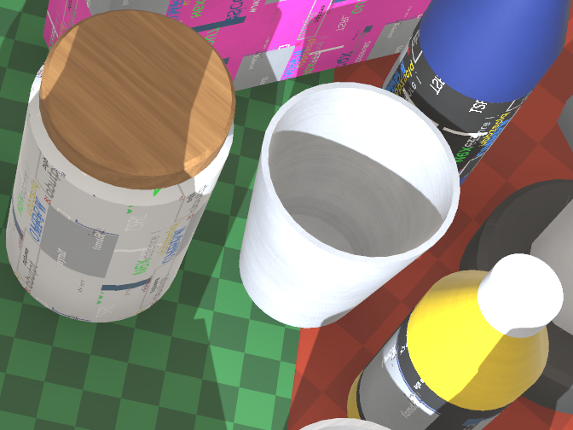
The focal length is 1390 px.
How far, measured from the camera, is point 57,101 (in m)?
0.525

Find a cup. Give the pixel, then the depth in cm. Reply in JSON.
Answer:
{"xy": [345, 198], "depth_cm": 67.4}

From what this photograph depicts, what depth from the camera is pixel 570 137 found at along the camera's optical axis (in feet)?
1.967

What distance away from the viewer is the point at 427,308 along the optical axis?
0.569m

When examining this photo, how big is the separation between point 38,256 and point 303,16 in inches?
7.13

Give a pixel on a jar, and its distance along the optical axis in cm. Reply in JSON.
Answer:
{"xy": [117, 163], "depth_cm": 51.9}

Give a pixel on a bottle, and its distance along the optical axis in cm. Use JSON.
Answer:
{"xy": [462, 350], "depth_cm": 55.3}

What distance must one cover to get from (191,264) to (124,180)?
14.7 cm

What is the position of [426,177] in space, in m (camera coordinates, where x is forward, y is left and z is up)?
(0.626, -0.063, 0.017)

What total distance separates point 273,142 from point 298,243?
0.053 metres

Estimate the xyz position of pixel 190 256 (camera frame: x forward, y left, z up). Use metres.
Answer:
(0.669, 0.046, -0.020)

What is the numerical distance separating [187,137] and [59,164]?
0.166 feet

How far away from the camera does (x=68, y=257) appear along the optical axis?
58.2 cm

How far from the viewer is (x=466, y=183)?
2.399 feet

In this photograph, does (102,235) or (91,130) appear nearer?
(91,130)

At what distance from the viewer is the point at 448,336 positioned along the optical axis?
1.824 ft

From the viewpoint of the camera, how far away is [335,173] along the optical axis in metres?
0.663

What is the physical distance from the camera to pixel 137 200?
0.535 m
